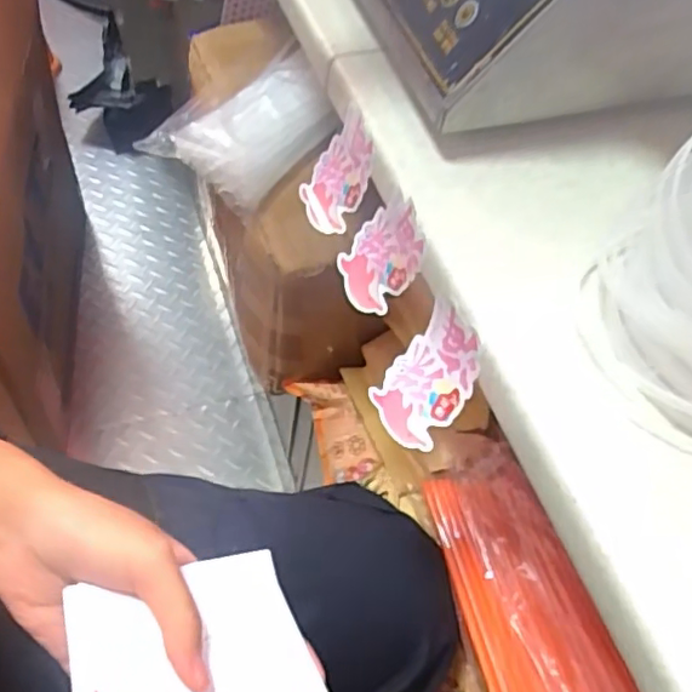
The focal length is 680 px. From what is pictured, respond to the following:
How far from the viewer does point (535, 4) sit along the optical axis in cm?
33.4

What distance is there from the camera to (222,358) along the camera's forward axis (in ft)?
4.057

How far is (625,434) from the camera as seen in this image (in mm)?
308

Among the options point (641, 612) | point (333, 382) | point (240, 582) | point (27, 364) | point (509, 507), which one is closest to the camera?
point (641, 612)

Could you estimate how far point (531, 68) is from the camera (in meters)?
0.365

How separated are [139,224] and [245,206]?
89.6 centimetres

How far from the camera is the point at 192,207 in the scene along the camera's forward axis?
56.12 inches

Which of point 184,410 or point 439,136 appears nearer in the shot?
point 439,136

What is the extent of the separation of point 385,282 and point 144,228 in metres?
1.061

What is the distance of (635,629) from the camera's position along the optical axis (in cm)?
27.5

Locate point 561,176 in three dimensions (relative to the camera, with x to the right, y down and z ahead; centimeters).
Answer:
(11.5, -9.4, 39.5)

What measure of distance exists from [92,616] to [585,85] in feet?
1.223

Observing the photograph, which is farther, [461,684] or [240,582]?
[461,684]

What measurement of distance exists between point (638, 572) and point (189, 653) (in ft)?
0.598

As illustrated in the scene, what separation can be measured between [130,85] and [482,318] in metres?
1.363

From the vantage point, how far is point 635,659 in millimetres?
273

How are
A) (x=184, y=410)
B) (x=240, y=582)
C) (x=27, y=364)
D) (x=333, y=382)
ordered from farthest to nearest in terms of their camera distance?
1. (x=184, y=410)
2. (x=27, y=364)
3. (x=333, y=382)
4. (x=240, y=582)

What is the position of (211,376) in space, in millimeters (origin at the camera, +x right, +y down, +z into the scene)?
(-248, 54, 1211)

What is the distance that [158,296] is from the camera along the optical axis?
50.35 inches

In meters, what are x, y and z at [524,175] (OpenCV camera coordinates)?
(0.094, -0.094, 0.390)

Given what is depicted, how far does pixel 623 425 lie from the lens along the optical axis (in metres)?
0.309

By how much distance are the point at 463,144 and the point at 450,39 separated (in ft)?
0.188

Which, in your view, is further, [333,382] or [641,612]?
[333,382]
